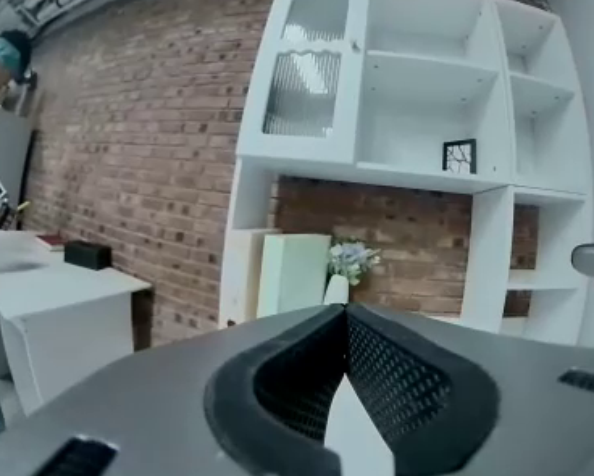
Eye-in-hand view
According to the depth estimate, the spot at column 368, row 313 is 10.3 centimetres from the camera.
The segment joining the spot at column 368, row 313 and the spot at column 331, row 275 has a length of 67.4 centimetres.
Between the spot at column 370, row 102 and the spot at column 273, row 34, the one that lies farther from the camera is the spot at column 370, row 102.
